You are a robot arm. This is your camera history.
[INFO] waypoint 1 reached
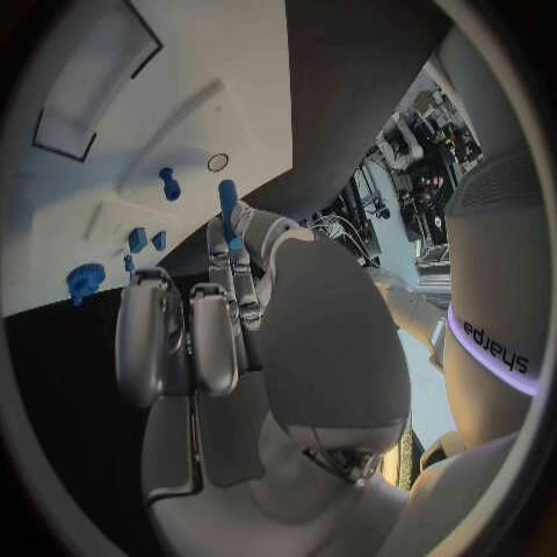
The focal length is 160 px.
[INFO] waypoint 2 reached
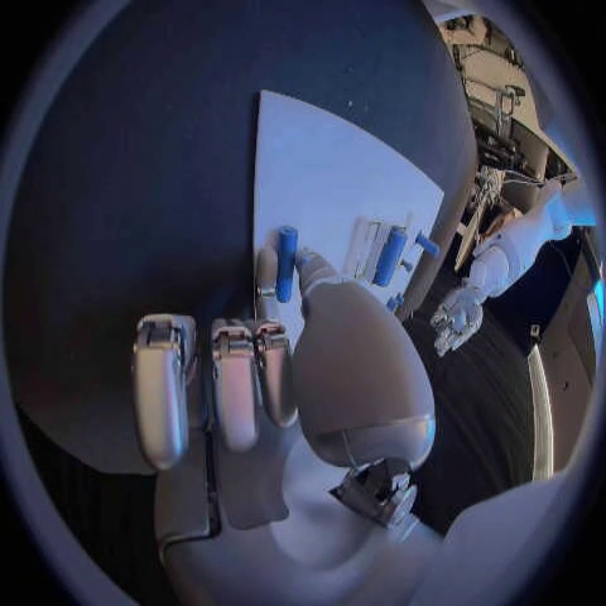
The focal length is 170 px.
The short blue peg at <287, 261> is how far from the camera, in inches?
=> Close to 4.9 inches.
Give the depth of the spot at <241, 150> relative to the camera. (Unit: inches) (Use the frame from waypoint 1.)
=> It's 5.5 inches away.
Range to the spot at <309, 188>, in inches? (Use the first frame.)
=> Roughly 13.6 inches from the viewpoint.
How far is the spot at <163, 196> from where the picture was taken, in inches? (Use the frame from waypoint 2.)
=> Somewhere near 2.7 inches.
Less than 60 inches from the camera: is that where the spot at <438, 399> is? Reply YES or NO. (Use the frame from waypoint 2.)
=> YES
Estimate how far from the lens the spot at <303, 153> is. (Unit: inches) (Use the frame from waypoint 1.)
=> That's 8.0 inches.
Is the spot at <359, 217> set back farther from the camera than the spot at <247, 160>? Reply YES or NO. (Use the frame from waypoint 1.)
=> YES
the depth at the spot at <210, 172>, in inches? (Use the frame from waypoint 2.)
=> About 3.0 inches from the camera.
